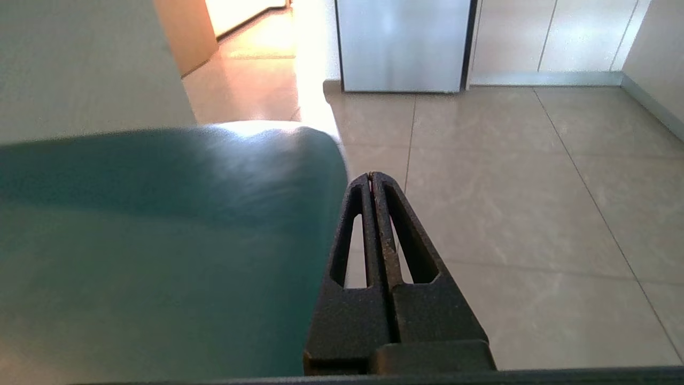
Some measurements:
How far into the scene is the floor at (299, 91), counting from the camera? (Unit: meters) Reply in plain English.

Roughly 1.94 m from the viewpoint.

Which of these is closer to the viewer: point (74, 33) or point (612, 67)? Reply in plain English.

Point (74, 33) is nearer the lens.

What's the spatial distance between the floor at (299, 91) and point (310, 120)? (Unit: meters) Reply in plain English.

Straight line: 0.37 m.

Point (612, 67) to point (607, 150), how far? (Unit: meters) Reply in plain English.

Roughly 0.61 m in a straight line.

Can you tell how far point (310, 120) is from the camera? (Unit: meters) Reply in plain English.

Approximately 1.66 m.

